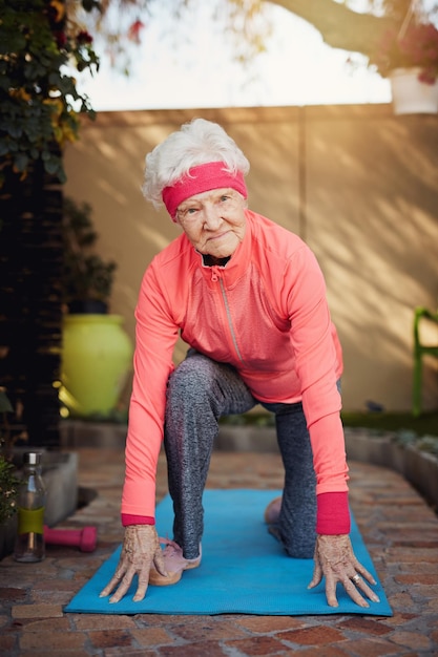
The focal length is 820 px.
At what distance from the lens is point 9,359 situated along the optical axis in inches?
141

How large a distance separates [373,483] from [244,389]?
5.61ft

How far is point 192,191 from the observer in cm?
204

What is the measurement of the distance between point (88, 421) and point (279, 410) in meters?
3.38

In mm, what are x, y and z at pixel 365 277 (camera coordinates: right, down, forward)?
(1119, -390, 6312)

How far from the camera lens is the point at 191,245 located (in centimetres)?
227

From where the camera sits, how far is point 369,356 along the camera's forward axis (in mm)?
6320

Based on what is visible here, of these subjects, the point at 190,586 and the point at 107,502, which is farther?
the point at 107,502

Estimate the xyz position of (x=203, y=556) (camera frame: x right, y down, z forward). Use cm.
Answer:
(-5, 71, 254)

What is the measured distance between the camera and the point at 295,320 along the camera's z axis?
2.14 m

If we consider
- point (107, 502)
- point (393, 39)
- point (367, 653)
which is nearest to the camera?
point (367, 653)

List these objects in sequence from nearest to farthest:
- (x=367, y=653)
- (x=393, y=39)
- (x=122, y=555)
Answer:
(x=367, y=653) → (x=122, y=555) → (x=393, y=39)

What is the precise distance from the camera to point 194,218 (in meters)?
2.08

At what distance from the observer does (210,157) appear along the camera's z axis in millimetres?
2064

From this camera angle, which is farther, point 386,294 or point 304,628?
point 386,294

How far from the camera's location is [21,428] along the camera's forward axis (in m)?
3.57

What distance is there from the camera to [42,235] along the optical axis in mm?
3611

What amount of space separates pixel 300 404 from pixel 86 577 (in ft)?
2.68

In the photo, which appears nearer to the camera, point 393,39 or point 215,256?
point 215,256

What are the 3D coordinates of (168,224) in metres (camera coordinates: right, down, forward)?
(-0.40, -0.83, 6.50)

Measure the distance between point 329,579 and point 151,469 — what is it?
0.51 m

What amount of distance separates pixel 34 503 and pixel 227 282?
3.08 feet

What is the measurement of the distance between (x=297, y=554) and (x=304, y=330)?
2.68 ft
